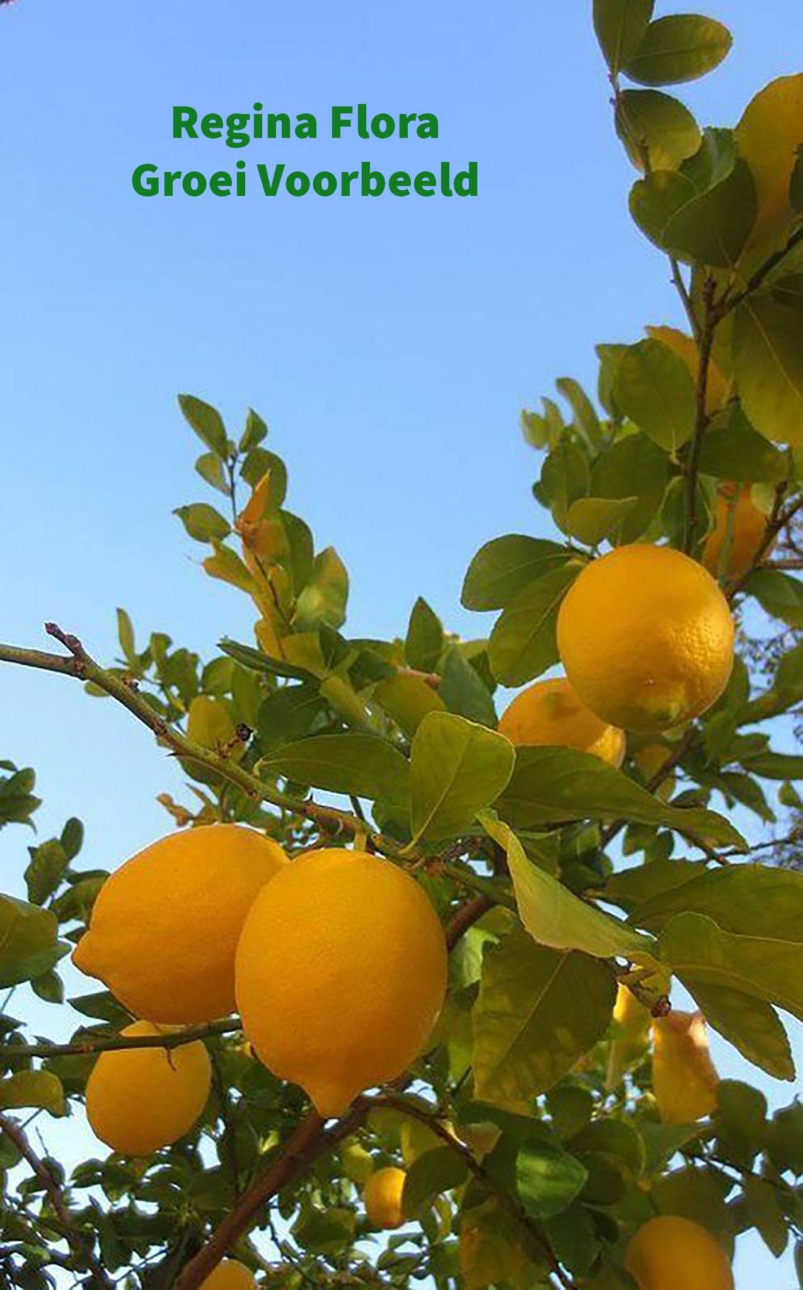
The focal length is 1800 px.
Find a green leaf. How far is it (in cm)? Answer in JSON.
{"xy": [594, 796], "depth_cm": 64.4}
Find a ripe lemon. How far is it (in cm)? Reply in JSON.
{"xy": [340, 973], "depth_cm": 58.6}
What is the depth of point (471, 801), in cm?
60.9
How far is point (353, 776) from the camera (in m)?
0.66
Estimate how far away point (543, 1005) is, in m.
0.67
